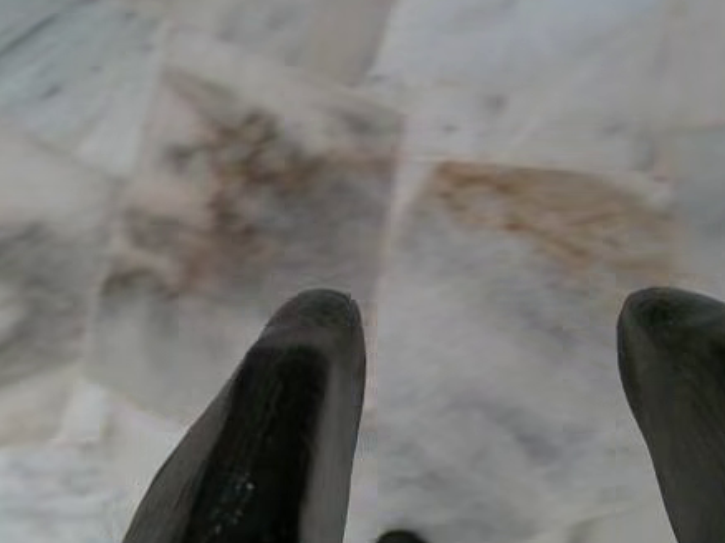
Now determine: the point at (168, 63) or the point at (631, 224), which is farther from the camera?
the point at (168, 63)
Which object, the point at (67, 35) or the point at (444, 139), has more distance to the camera?
the point at (67, 35)
Which of the two, the point at (561, 40) or the point at (449, 472), is further from the camera?
the point at (561, 40)
how far is it the point at (631, 224) to the point at (432, 230)
228 millimetres
